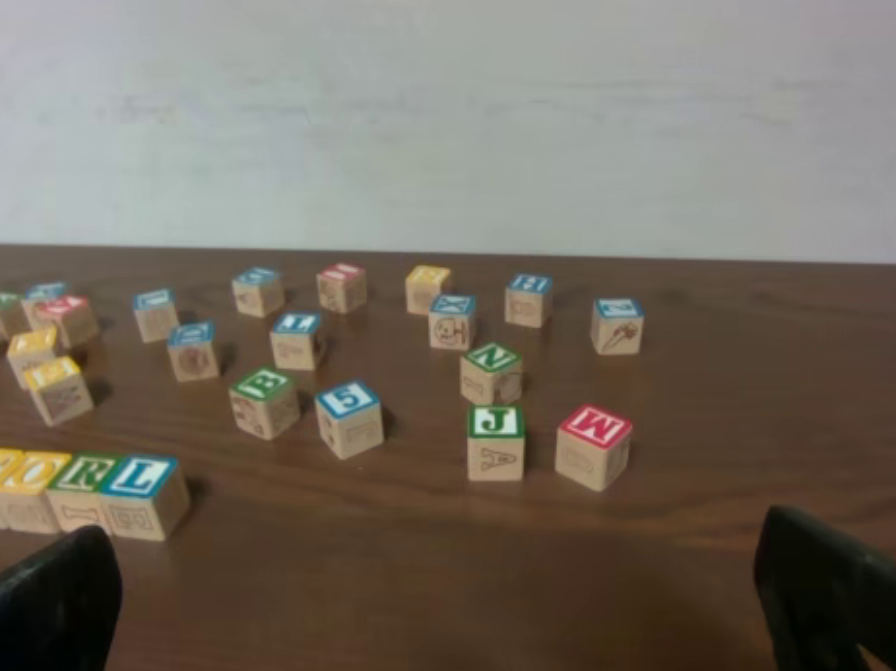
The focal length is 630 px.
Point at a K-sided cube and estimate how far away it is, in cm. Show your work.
Position in the image: (594, 433)
Opposite edges: (559, 433), (627, 462)
Span in the image = sqrt((627 - 559)**2 + (462 - 433)**2) = 74 px
True span ~ 4.0 cm
Depth = focal length * true span / span in the image = 630 * 4.0 / 74 = 34.1 cm
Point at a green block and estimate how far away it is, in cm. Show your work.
Position in the image: (495, 419)
Opposite edges: (470, 421), (522, 421)
Span in the image = 522 - 470 = 52 px
True span ~ 2.9 cm
Depth = focal length * true span / span in the image = 630 * 2.9 / 52 = 35.1 cm
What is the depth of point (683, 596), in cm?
28.2
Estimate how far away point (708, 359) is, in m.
0.44
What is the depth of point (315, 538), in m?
0.32
